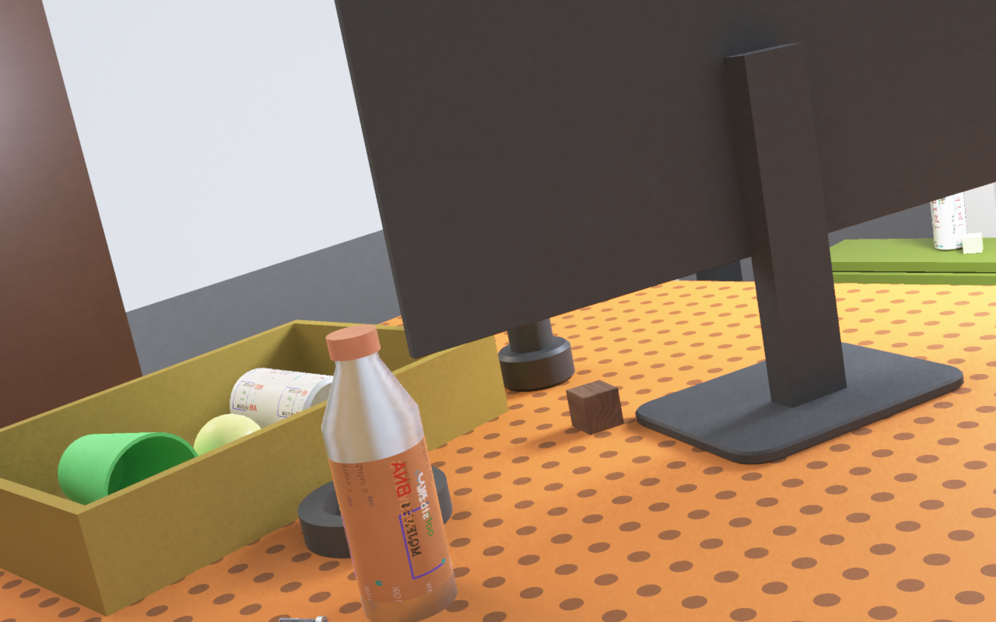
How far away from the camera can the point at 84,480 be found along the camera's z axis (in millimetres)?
894

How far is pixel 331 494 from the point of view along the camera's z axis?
87.0 cm

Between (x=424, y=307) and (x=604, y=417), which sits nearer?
(x=424, y=307)

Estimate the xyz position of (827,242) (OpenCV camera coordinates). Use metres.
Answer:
(0.252, -0.052, 0.893)

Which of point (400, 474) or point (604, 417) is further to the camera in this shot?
point (604, 417)

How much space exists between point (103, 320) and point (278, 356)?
1.345m

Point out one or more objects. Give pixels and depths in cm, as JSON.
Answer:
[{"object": "bottle", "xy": [384, 485], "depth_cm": 67.7}]

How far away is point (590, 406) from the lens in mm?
949

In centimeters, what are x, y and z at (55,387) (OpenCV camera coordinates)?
(-89.5, 15.5, 236.2)

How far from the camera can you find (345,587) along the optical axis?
761 mm

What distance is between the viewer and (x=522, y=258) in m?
0.811

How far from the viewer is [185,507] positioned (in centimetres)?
82.6

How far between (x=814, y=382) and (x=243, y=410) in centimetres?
50.3

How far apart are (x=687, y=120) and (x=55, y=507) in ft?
1.710

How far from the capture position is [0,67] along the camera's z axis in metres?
2.264

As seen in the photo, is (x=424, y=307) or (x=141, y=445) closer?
(x=424, y=307)

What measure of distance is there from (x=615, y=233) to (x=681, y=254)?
59 millimetres

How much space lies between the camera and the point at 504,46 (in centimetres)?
78.5
